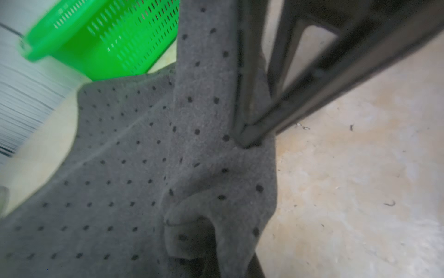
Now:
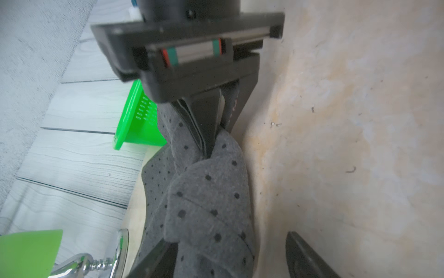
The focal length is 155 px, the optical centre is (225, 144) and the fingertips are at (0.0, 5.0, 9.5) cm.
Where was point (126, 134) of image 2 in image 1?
[60, 46]
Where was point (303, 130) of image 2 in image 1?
[338, 145]
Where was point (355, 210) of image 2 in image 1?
[390, 246]
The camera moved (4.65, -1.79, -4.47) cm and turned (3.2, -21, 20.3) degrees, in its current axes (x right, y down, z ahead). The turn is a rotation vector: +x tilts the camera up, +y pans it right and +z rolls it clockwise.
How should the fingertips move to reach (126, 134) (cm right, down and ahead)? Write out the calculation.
Match in image 1: (60, 46)
Lens distortion: small, but non-square pixels can throw off triangulation
Depth ≈ 28.1 cm
Right of the camera = (x - centre x) · depth / focal length = (126 - 225) · 28.1 / 155 = -17.9 cm
Down from the camera = (y - centre y) · depth / focal length = (134 - 144) · 28.1 / 155 = -1.8 cm
Offset = (right, down, depth) - fingertips = (-17.9, -1.8, 28.1) - (0.0, 5.0, 9.5) = (-17.9, -6.8, 18.6) cm
Would closing now pinch that exact spot? no
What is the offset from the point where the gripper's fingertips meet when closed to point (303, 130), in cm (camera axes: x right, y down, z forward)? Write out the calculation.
Match in image 1: (338, 145)
Lens distortion: small
With the camera's turn undone = (338, 145) rotated by (-3.2, 21, -20.3) degrees = (452, 85)
Disparity in x = 452 - 303 = 149 px
Pixels from centre = 452 - 225 = 227 px
Depth = (focal length · move right - pixels from centre · move ahead) / disparity = (155 · 4.65 - 227 · (-4.47)) / 149 = (720.75 - (-1014.69)) / 149 = 1735.44 / 149 = 11.6 cm
Right of the camera = (x - centre x) · depth / focal length = (303 - 225) · 11.6 / 155 = 5.8 cm
Down from the camera = (y - centre y) · depth / focal length = (130 - 144) · 11.6 / 155 = -1.0 cm
Offset = (right, down, depth) - fingertips = (5.8, -1.0, 11.6) - (0.0, 5.0, 9.5) = (5.8, -6.0, 2.1) cm
Would closing now pinch that exact spot? no
